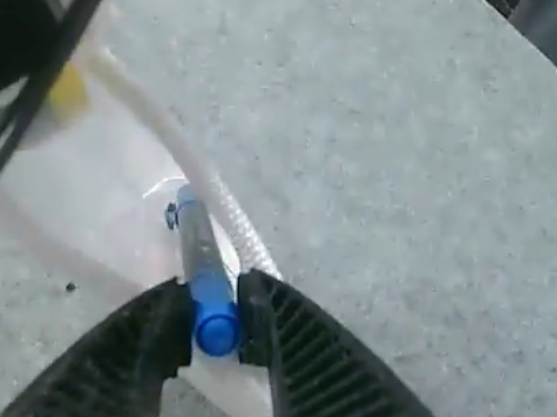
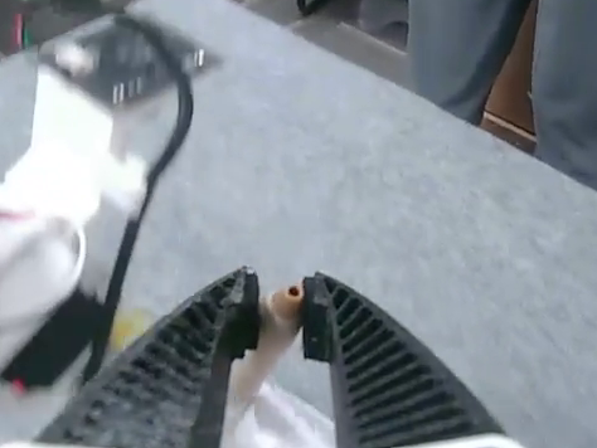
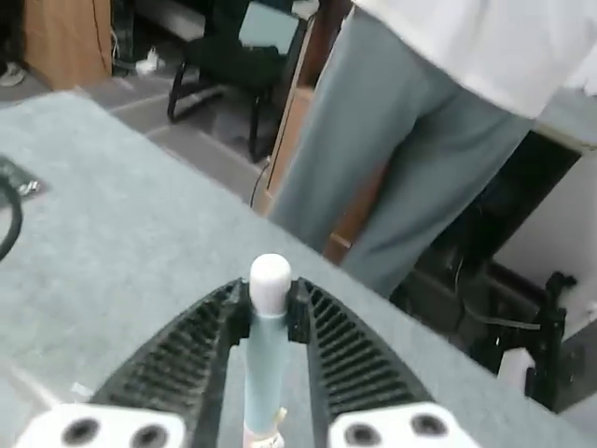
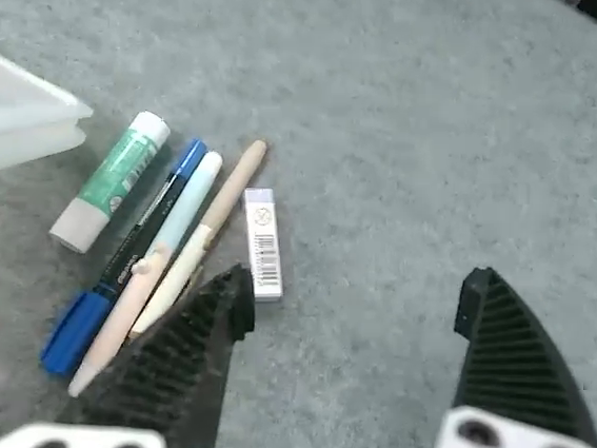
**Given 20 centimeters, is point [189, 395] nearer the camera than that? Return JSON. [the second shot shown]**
{"answer": true}

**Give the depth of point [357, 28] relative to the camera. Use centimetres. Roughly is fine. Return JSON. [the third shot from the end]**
{"answer_cm": 175}

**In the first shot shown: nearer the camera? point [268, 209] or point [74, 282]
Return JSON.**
{"answer": "point [74, 282]"}

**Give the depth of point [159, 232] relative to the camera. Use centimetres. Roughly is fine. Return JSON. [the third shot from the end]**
{"answer_cm": 45}

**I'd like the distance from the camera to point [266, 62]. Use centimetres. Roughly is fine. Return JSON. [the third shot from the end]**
{"answer_cm": 57}

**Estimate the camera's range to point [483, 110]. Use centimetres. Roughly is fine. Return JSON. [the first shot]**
{"answer_cm": 42}

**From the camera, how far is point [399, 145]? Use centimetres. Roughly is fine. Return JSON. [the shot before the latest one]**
{"answer_cm": 79}

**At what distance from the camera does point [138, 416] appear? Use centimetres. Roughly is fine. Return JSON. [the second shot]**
{"answer_cm": 9}

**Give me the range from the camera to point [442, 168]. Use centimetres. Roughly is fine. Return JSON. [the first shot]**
{"answer_cm": 39}

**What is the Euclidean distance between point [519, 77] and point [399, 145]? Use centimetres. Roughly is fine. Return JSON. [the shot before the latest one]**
{"answer_cm": 24}

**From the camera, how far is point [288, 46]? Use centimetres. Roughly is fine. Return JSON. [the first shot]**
{"answer_cm": 40}

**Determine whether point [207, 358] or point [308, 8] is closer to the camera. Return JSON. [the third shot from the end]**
{"answer": "point [207, 358]"}

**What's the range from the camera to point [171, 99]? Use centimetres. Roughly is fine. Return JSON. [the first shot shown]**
{"answer_cm": 36}

